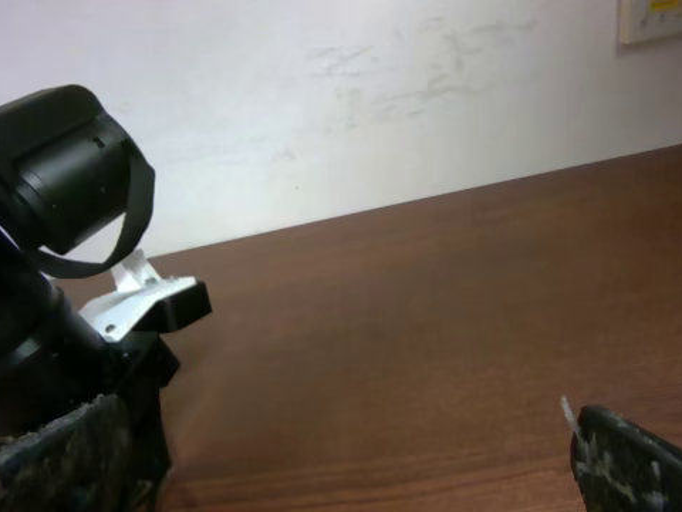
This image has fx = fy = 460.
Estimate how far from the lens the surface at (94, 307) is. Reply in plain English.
About 11.8 in from the camera.
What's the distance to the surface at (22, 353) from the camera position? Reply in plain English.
Estimated at 8.4 in.
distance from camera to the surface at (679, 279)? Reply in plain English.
Roughly 14.5 in from the viewpoint.
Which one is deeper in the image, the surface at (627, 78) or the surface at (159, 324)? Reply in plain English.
The surface at (627, 78) is more distant.
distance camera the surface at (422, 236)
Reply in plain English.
About 21.0 in.
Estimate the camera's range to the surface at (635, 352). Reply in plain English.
About 12.4 in from the camera.
